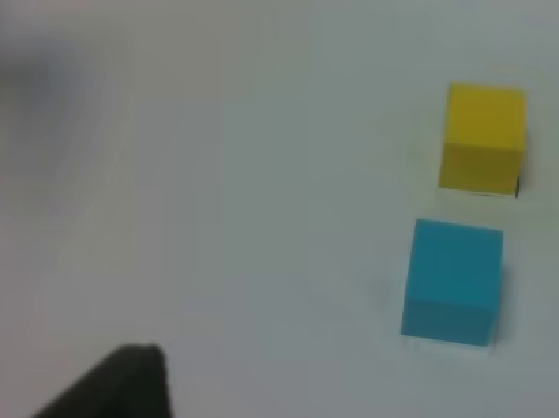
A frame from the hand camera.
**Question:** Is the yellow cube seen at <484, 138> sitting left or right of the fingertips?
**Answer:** right

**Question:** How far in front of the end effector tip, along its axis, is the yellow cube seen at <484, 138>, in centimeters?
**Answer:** 28.5

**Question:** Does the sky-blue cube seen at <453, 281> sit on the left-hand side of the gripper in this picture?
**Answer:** no

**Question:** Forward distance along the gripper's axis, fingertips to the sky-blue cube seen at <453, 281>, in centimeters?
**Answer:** 21.6

